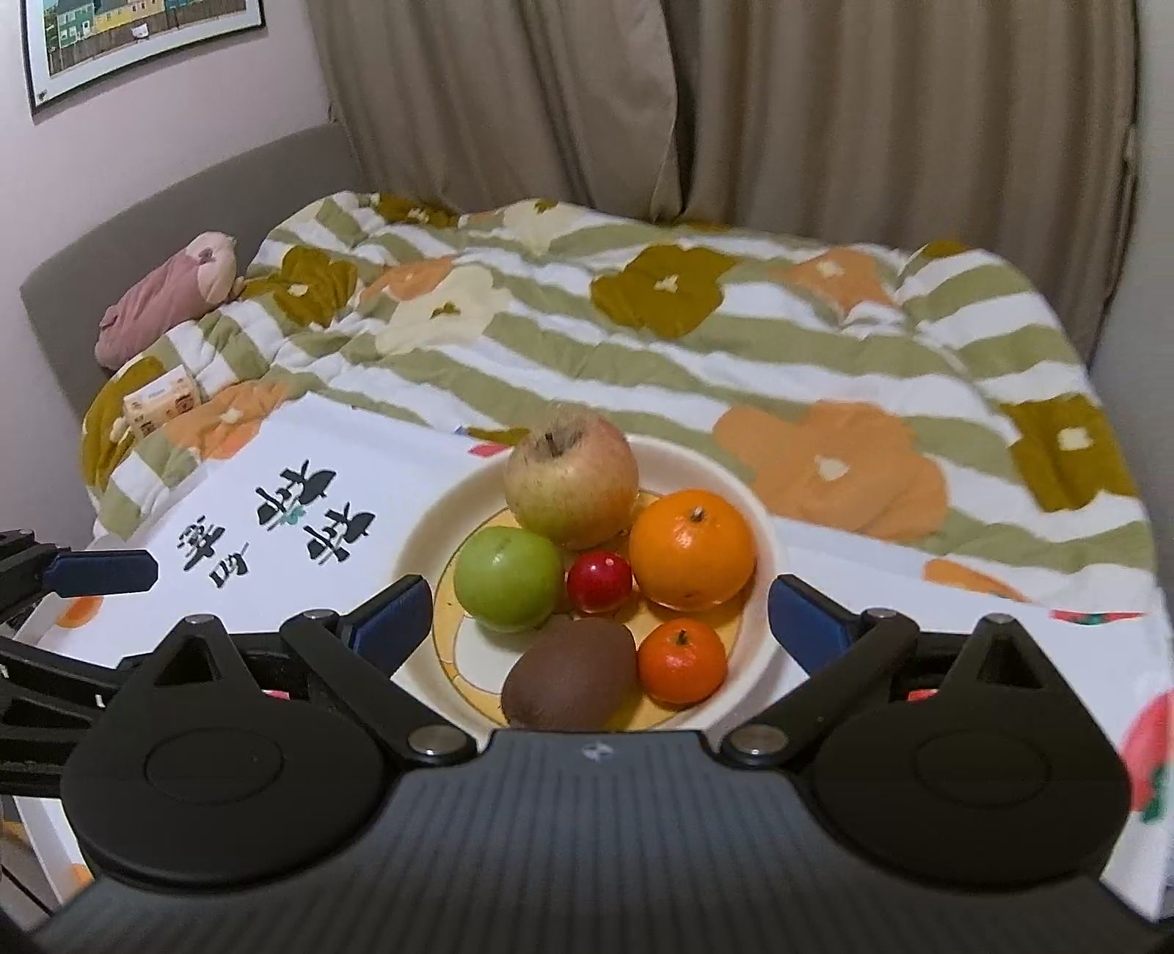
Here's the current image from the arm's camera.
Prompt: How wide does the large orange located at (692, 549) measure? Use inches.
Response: 2.4 in

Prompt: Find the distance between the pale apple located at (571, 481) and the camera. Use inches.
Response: 10.3 in

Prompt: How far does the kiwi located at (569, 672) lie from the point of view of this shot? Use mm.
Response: 208 mm

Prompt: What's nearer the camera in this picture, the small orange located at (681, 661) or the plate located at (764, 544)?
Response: the small orange

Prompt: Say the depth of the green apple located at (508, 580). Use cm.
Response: 24.0 cm

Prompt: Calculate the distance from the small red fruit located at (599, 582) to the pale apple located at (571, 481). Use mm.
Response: 50 mm

